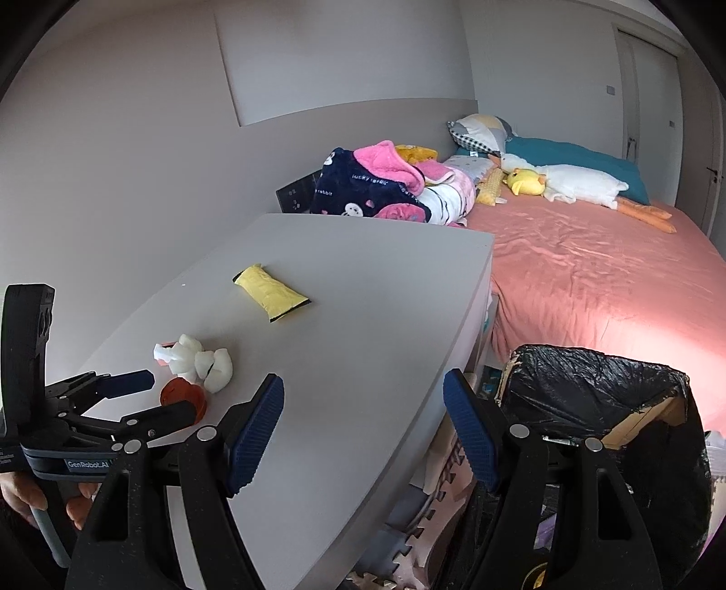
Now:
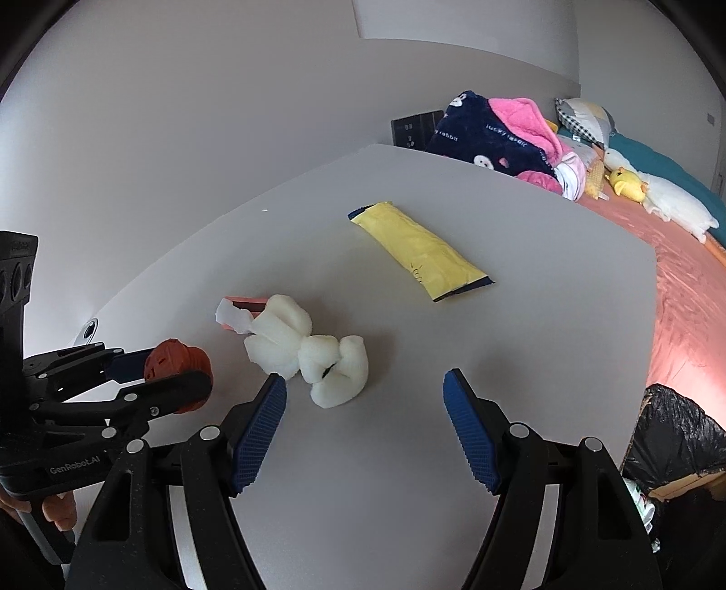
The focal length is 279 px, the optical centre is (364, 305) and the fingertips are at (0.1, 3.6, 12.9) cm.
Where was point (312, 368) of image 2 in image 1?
[202, 370]
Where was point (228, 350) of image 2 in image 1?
[163, 373]
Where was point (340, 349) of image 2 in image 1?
[214, 356]
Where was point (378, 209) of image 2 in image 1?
[248, 271]
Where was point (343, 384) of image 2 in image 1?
[218, 376]
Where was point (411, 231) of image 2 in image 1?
[262, 282]
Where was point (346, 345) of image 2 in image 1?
[217, 353]
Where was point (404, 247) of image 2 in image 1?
[258, 293]
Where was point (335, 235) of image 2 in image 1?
[227, 296]
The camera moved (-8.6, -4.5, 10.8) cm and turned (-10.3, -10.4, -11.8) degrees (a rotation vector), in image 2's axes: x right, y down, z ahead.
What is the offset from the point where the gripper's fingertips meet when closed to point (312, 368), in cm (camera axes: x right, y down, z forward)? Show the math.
Match in image 1: (202, 370)
Lens distortion: large, but it mostly cancels out here
Without the rotation = (202, 370) rotated by (10.3, 10.4, 11.8) degrees = (262, 290)
Parallax in y = 290 - 368 = -78 px
Pixels from centre = 290 - 305 = -15 px
Depth = (focal length × move down - pixels from centre × move ahead) / parallax = (279 × (-4.5) - (-15) × 10.8) / (-78) = (-1255.5 - (-162)) / (-78) = -1093.5 / (-78) = 14.0 cm
Right of the camera = (x - centre x) × depth / focal length = (312 - 364) × 14.0 / 279 = -2.6 cm
Down from the camera = (y - centre y) × depth / focal length = (368 - 305) × 14.0 / 279 = 3.2 cm
Offset = (right, down, depth) - fingertips = (-2.6, 3.2, 14.0) - (0.1, 3.6, 12.9) = (-2.7, -0.4, 1.1) cm
Would the fingertips close on that exact spot? maybe
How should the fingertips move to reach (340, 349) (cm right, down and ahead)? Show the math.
Match in image 1: (214, 356)
Lens distortion: large, but it mostly cancels out here
Without the rotation = (214, 356) rotated by (10.3, 10.4, 11.8) degrees = (273, 280)
Parallax in y = 280 - 349 = -69 px
Pixels from centre = 280 - 305 = -25 px
Depth = (focal length × move down - pixels from centre × move ahead) / parallax = (279 × (-4.5) - (-25) × 10.8) / (-69) = (-1255.5 - (-270)) / (-69) = -985.5 / (-69) = 14.3 cm
Right of the camera = (x - centre x) × depth / focal length = (340 - 364) × 14.3 / 279 = -1.2 cm
Down from the camera = (y - centre y) × depth / focal length = (349 - 305) × 14.3 / 279 = 2.3 cm
Offset = (right, down, depth) - fingertips = (-1.2, 2.3, 14.3) - (0.1, 3.6, 12.9) = (-1.3, -1.3, 1.4) cm
Would the fingertips close on that exact spot? no
